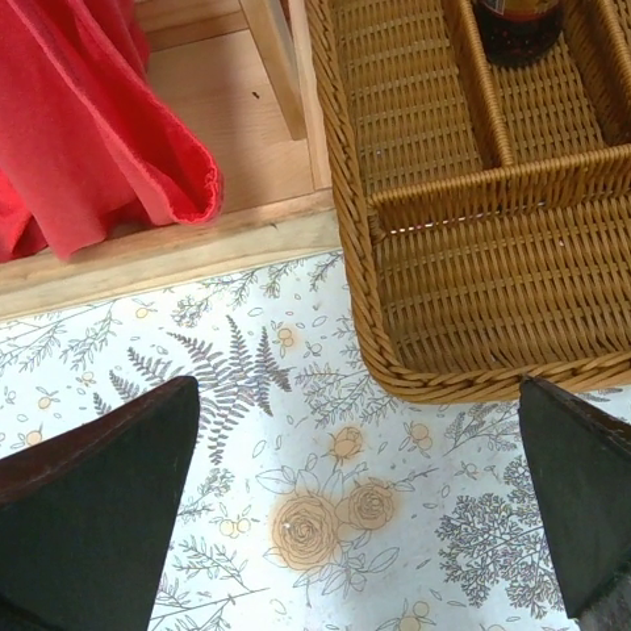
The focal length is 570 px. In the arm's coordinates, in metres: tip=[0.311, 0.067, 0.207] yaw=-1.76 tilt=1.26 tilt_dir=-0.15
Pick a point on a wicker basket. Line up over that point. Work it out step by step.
Wicker basket: pixel (623, 207)
Where the gripper would land: (408, 475)
Offset right in the picture ≈ 0.145 m
Offset up in the picture ≈ 0.166 m
Picture right, in the arm's axes = (cos(yaw), sin(yaw)) = (cos(-1.76), sin(-1.76)) = (-0.188, -0.982)
Picture up, in the arm's axes = (-sin(yaw), cos(yaw)) = (0.982, -0.188)
Move = offset right · picture right + offset up · picture up = 0.145 · (-0.188, -0.982) + 0.166 · (0.982, -0.188) = (0.136, -0.174) m
New position = tip + move = (0.311, 0.067) + (0.136, -0.174) = (0.447, -0.107) m
Distance to move = √(0.136² + (-0.174)²) = 0.221 m
Lined up before the move (within 0.02 m)? 0.221 ≥ 0.02, so no
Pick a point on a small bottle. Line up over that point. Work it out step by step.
Small bottle: pixel (515, 32)
Where the gripper would land: (408, 475)
Offset right in the picture ≈ 0.085 m
Offset up in the picture ≈ 0.288 m
Picture right, in the arm's axes = (cos(yaw), sin(yaw)) = (cos(-1.76), sin(-1.76)) = (-0.188, -0.982)
Picture up, in the arm's axes = (-sin(yaw), cos(yaw)) = (0.982, -0.188)
Move = offset right · picture right + offset up · picture up = 0.085 · (-0.188, -0.982) + 0.288 · (0.982, -0.188) = (0.267, -0.138) m
New position = tip + move = (0.311, 0.067) + (0.267, -0.138) = (0.578, -0.071) m
Distance to move = √(0.267² + (-0.138)²) = 0.301 m
Lined up before the move (within 0.02 m)? 0.301 ≥ 0.02, so no
